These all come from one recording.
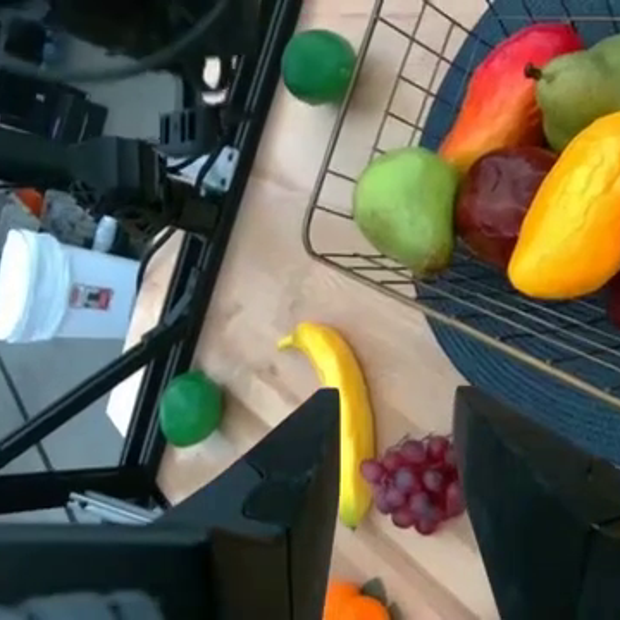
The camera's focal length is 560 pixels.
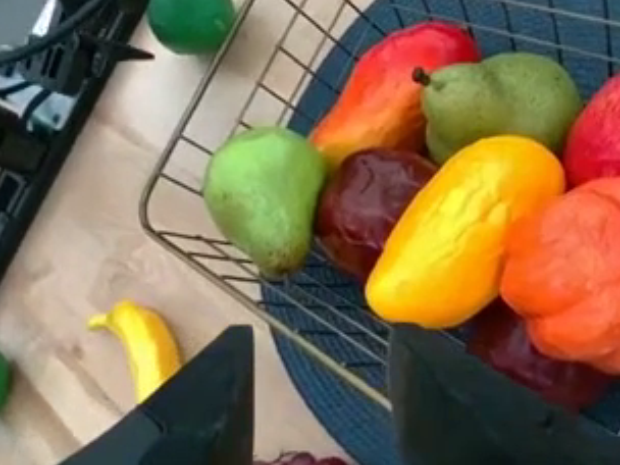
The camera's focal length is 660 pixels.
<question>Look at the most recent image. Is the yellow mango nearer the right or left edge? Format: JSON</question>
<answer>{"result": "right"}</answer>
